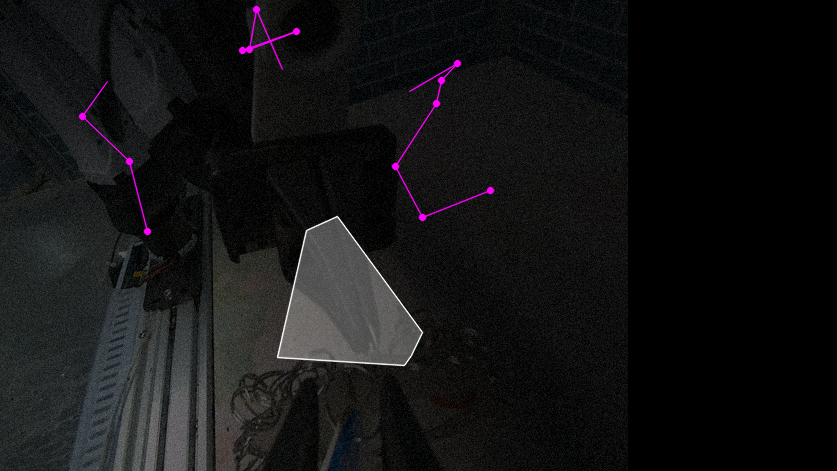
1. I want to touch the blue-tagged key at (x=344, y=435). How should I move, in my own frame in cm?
Right by 0.1 centimetres, down by 2.2 centimetres and forward by 0.1 centimetres
